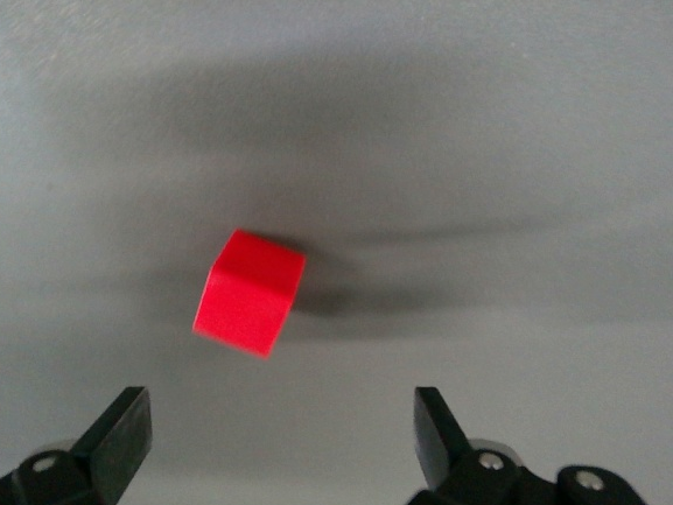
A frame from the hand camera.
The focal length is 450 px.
Give me the width of the red cube, please.
Answer: around 35 mm
